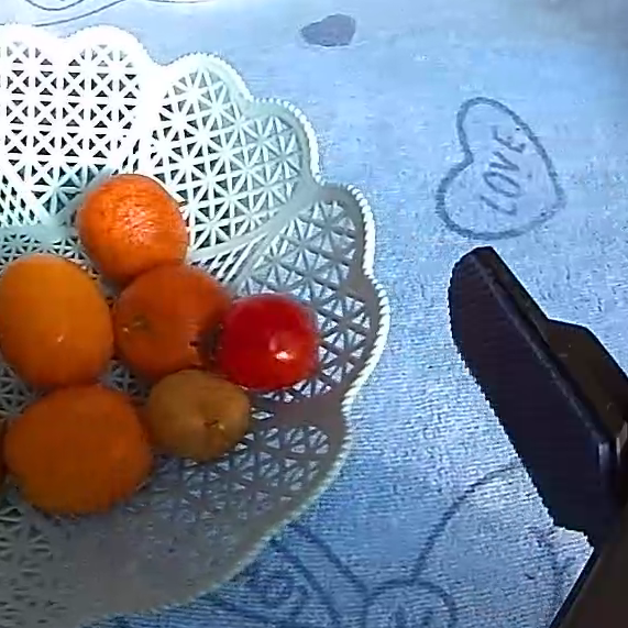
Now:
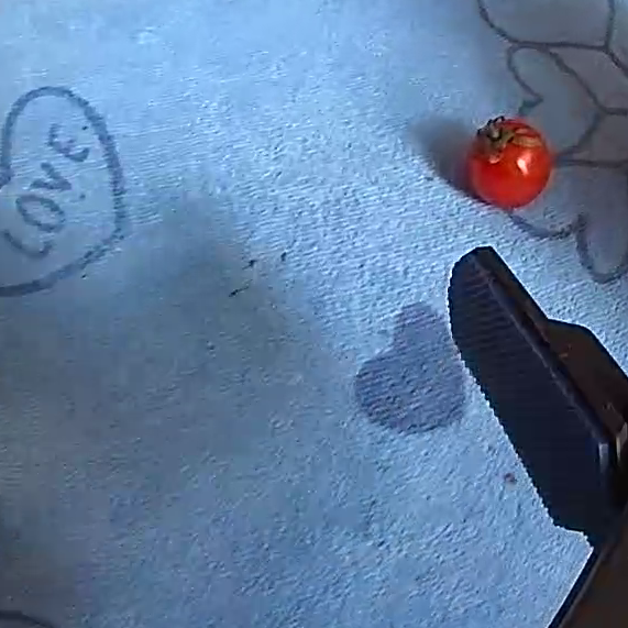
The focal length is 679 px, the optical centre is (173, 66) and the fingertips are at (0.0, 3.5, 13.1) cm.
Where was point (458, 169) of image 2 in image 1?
out of view
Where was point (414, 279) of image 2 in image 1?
out of view
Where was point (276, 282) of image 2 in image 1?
out of view
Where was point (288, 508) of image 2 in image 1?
out of view
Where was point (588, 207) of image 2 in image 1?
out of view
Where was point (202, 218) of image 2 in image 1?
[609, 195]
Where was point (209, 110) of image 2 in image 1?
[596, 128]
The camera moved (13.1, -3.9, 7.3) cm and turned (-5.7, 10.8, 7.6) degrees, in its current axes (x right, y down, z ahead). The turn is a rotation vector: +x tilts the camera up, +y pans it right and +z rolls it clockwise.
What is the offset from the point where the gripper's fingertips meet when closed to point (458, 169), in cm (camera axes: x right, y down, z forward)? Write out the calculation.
In image 1: out of view, so can't triangulate
Depth by eye ≈ 20.4 cm
Right of the camera ≈ 9.2 cm
Down from the camera ≈ 3.3 cm
From the fingertips = (right, down, depth) - fingertips = (9.2, 3.3, 20.4) - (0.0, 3.5, 13.1) = (9.2, -0.2, 7.3) cm
Between the fingers? no
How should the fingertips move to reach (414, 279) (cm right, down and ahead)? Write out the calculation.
In image 1: out of view, so can't triangulate
Depth by eye ≈ 17.8 cm
Right of the camera ≈ 6.9 cm
Down from the camera ≈ 6.1 cm
From the fingertips = (right, down, depth) - fingertips = (6.9, 6.1, 17.8) - (0.0, 3.5, 13.1) = (6.9, 2.6, 4.7) cm
Between the fingers? no
